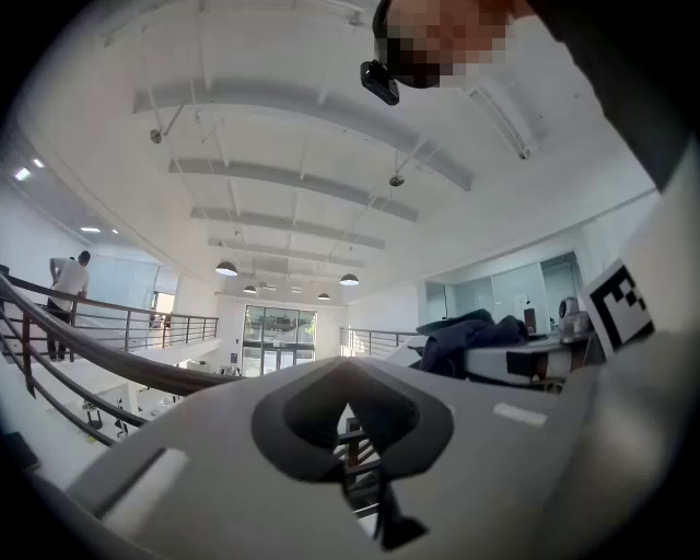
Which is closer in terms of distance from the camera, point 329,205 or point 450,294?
point 329,205

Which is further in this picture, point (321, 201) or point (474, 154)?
point (321, 201)

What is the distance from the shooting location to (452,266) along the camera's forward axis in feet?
7.283

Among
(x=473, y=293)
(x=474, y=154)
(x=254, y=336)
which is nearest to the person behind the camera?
(x=474, y=154)

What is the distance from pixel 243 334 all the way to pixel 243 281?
1887mm

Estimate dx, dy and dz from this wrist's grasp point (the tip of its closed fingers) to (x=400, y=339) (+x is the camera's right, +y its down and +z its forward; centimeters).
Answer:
(107.2, 118.6, 317.5)

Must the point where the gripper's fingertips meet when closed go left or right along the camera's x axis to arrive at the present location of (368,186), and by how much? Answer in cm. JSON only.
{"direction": "right", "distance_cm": 28.3}

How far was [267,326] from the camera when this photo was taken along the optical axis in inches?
217.26

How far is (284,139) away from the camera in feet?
5.144

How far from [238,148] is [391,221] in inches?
111.73

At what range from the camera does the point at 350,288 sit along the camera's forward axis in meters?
5.683

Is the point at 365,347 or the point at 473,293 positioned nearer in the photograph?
the point at 473,293

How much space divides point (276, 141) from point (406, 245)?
111.13 inches

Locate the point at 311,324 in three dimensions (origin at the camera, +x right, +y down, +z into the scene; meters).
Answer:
(-1.434, 1.636, 6.003)

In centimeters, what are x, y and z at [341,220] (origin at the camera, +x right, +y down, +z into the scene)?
(-15.4, -121.7, 320.8)

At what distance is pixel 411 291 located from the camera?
3203 mm

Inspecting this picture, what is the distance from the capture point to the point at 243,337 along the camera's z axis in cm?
516.6

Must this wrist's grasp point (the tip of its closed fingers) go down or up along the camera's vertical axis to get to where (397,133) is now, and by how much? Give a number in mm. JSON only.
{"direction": "up", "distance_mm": 1681}

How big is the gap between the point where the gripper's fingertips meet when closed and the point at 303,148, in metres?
2.423

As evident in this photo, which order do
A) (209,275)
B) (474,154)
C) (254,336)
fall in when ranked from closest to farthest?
1. (474,154)
2. (209,275)
3. (254,336)

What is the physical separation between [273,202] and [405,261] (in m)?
2.764

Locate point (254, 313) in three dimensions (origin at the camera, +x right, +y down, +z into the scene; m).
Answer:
(-3.435, 1.180, 5.446)

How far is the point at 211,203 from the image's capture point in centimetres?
246.3

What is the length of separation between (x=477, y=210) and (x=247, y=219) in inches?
154.94

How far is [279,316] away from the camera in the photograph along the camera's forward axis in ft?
18.767

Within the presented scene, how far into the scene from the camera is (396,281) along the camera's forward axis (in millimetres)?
3451

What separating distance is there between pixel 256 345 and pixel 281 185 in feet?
17.740
